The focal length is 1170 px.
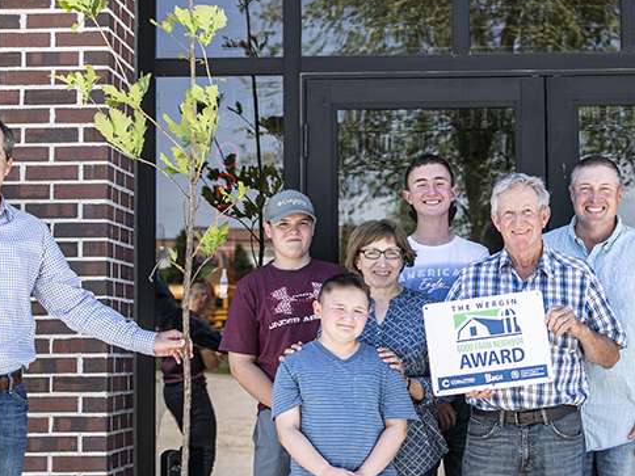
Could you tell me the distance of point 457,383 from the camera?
4212mm

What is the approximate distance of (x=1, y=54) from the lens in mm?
5122

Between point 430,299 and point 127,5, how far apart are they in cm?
200

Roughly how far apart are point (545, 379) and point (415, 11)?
6.92 ft

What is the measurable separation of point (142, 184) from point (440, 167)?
1.47 m

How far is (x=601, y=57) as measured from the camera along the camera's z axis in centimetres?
530

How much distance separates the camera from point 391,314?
15.0 ft

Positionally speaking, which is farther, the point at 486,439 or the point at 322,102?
the point at 322,102

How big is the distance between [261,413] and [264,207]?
991 millimetres

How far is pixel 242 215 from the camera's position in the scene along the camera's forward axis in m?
5.45

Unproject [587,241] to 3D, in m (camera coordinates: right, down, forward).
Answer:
(1.09, 0.02, 4.67)

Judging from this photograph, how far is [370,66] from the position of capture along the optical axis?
5.43 m

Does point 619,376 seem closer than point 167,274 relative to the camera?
Yes

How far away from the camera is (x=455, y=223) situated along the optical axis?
526 centimetres

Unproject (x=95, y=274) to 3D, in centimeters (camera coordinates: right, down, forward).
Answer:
(-92, 15, 501)

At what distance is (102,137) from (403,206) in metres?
1.35

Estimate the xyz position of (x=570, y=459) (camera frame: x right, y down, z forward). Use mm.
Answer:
(940, 826, 4288)

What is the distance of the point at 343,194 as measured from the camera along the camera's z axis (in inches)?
213

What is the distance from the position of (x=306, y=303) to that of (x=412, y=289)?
1.48 feet

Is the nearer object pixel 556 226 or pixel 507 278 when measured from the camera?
pixel 507 278

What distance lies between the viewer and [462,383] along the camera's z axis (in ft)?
13.8
